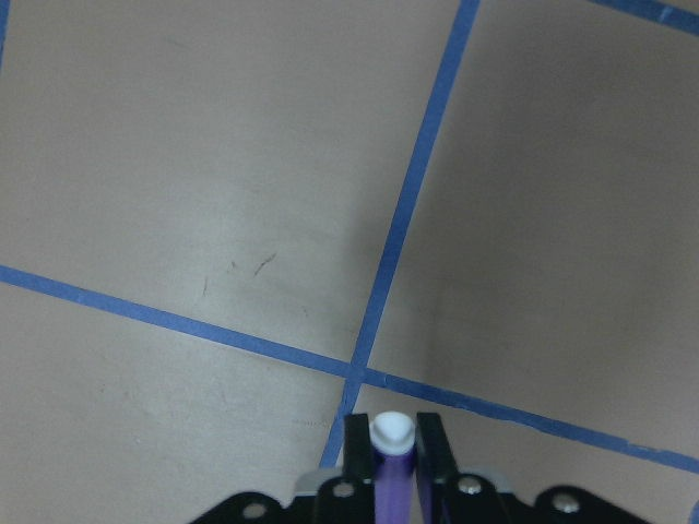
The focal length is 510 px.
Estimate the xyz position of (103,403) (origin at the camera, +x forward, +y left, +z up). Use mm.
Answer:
(315, 155, -87)

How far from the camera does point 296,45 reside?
10.70 inches

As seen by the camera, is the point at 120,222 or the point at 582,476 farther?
the point at 582,476

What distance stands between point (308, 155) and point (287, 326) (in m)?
0.102

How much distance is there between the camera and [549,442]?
0.318 m

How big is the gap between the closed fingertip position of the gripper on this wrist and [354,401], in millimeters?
155

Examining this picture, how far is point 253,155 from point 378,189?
0.072m

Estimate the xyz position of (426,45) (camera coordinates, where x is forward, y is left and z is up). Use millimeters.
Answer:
(271, -40, 117)

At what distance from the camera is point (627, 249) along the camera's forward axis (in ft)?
0.960

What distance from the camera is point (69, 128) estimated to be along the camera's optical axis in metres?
0.282

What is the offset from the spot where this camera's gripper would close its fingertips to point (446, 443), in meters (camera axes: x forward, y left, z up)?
(-0.027, -0.012, 0.010)

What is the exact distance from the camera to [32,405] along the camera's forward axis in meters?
0.316

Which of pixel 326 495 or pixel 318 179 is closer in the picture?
pixel 326 495

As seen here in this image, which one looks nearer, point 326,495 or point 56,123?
point 326,495

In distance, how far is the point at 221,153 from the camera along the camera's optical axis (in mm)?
284

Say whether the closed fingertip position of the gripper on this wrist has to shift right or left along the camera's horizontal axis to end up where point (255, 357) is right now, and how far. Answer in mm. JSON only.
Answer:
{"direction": "left", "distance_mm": 72}

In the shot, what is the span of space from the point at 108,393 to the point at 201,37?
218 millimetres

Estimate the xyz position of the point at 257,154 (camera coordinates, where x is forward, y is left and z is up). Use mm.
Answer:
(284, 53, 61)

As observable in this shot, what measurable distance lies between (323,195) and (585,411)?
0.208 meters

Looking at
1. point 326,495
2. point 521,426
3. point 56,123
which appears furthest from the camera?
point 521,426

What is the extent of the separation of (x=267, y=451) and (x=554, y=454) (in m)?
0.182

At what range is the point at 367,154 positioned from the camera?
283 mm

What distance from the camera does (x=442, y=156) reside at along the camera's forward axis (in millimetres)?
283

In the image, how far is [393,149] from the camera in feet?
0.926

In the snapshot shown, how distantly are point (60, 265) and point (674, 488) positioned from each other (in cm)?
40.6

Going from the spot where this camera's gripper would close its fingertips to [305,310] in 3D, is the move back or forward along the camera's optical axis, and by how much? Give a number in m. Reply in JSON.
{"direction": "forward", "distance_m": 0.142}

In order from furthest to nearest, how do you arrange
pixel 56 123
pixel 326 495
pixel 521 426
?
pixel 521 426, pixel 56 123, pixel 326 495
